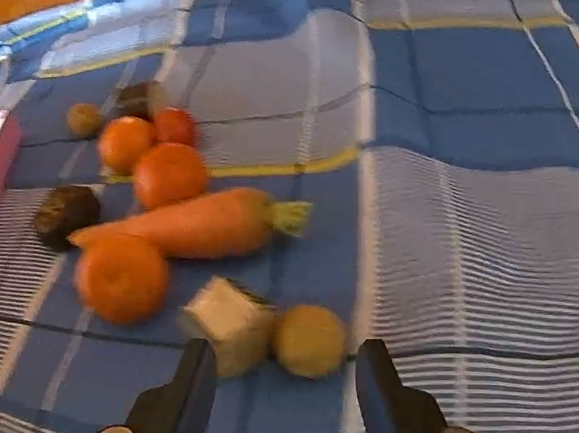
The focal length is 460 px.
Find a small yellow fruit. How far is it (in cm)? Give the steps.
Location: (310, 341)
Edge pixels: (271, 341), (346, 341)
Size in pixels = 346 - 271 = 75 px
Actual size: about 2.7 cm
Depth = focal length * actual size / size in pixels = 460 * 2.7 / 75 = 16.6 cm
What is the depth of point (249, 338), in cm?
15.9
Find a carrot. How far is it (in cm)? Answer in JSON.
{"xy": [191, 224], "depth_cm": 20.5}
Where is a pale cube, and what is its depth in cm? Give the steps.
Location: (229, 322)
Edge pixels: (203, 286), (261, 361)
Size in pixels = sqrt((261 - 203)^2 + (361 - 286)^2) = 95 px
Actual size: about 3.5 cm
Depth = focal length * actual size / size in pixels = 460 * 3.5 / 95 = 16.9 cm
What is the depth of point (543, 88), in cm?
24.8
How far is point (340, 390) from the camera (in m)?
0.161
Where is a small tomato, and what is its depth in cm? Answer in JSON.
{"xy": [176, 127], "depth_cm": 26.5}
